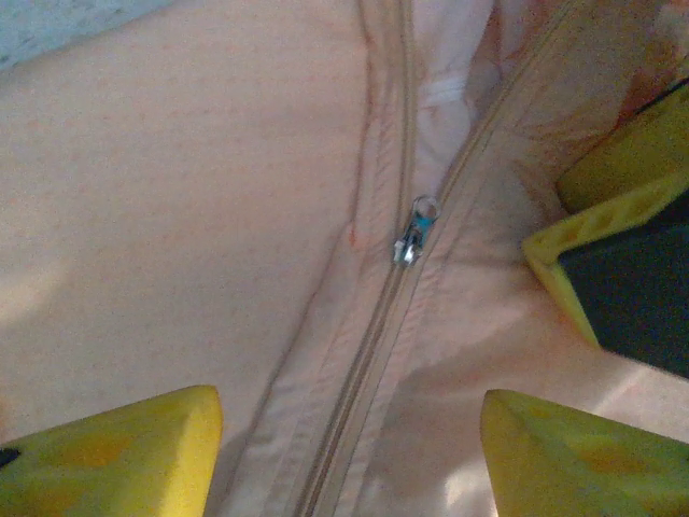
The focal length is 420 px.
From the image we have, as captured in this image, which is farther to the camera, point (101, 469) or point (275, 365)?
point (275, 365)

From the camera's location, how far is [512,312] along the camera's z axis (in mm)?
150

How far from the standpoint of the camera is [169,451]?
0.07 m

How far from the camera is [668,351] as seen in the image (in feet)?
0.36

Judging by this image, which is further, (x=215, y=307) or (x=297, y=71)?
(x=297, y=71)

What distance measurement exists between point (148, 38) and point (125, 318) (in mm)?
103

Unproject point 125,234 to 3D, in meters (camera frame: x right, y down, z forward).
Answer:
(-0.076, -0.008, 0.145)

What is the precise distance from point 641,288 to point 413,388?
73mm

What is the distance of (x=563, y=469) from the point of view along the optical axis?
61 mm

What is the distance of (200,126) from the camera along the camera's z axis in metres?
0.15

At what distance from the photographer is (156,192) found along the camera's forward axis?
0.15 meters

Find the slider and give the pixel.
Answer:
(411, 239)

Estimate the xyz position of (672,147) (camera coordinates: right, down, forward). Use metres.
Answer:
(0.104, -0.035, 0.131)

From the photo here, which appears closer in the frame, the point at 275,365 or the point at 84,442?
the point at 84,442

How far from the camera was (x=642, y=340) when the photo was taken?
0.11m

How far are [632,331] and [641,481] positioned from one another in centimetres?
6.8

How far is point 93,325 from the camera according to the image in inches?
5.22

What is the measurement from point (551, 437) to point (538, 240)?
3.26 inches
